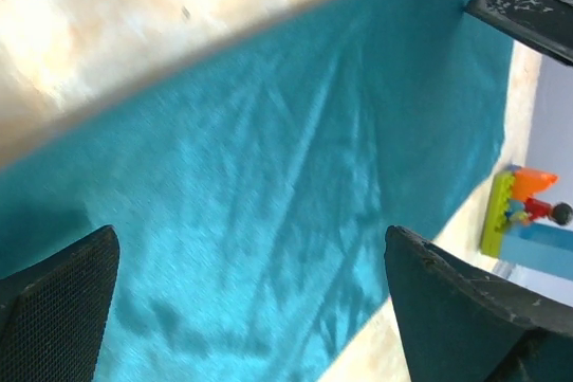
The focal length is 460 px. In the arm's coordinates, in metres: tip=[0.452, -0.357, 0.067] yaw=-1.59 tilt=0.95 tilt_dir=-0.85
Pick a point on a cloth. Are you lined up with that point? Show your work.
Cloth: pixel (320, 137)
Spot straight below the gripper: (170, 205)
Offset right in the image ≈ 0.097 m
Offset up in the image ≈ 0.013 m
Image right, in the arm's axes = (cos(yaw), sin(yaw)) = (cos(-1.59), sin(-1.59)) = (-0.019, -1.000)
Image up, in the arm's axes = (-sin(yaw), cos(yaw)) = (1.000, -0.019)
Move = offset right × image right + offset up × image up = 0.097 × (-0.019, -1.000) + 0.013 × (1.000, -0.019) = (0.011, -0.097) m
Target = tip + move = (0.452, -0.357) + (0.011, -0.097) = (0.463, -0.454) m
Length of the move = √(0.011² + (-0.097)²) = 0.098 m
Lined up (within 0.02 m)? 0.098 ≥ 0.02, so no
